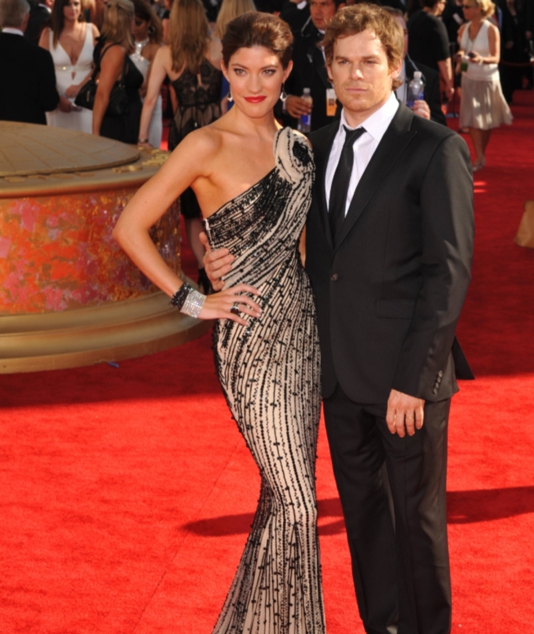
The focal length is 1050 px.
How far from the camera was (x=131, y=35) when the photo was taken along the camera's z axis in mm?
6715

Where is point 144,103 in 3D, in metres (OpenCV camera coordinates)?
(-0.78, -1.36, 6.68)

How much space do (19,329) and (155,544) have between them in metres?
2.03

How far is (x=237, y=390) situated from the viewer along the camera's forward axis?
254cm

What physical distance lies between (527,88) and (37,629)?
1630 centimetres

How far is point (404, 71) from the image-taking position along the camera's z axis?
17.2 feet

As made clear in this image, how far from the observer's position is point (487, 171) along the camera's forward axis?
1042cm

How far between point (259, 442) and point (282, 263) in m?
0.43

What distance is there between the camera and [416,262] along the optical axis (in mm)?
2357

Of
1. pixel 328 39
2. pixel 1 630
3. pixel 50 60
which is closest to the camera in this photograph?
pixel 328 39

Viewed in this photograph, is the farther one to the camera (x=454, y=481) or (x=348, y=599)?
(x=454, y=481)

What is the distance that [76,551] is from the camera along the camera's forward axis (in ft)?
10.9

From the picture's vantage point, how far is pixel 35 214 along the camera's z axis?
16.5ft

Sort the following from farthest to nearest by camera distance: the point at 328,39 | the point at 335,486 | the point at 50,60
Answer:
the point at 50,60, the point at 335,486, the point at 328,39

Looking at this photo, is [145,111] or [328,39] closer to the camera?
[328,39]

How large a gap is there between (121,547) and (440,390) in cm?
140

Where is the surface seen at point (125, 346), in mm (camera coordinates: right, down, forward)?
(-704, 145, 5230)

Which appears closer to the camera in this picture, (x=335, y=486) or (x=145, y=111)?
(x=335, y=486)

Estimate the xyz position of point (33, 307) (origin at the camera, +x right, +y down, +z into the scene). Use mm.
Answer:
(-1145, -44, 5148)

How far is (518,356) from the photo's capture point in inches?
207

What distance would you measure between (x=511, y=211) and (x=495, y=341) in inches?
134

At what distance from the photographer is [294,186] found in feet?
8.13

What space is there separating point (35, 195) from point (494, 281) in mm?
3031
